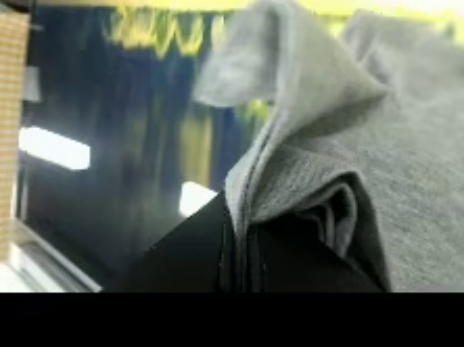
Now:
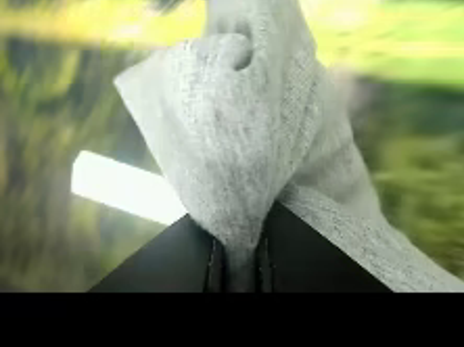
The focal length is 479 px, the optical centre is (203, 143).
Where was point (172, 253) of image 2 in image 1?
on the gripper
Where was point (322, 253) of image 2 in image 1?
on the gripper
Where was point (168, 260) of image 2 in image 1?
on the gripper
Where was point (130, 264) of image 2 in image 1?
on the gripper
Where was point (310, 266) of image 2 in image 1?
on the gripper
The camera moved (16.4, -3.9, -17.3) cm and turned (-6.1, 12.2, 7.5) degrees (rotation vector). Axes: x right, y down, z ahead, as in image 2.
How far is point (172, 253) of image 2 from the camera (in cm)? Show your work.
In image 1: it moves with the camera, so can't triangulate
Estimated depth ≈ 11.9 cm
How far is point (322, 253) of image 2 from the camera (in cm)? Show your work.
In image 1: it moves with the camera, so can't triangulate
Estimated depth ≈ 11.8 cm
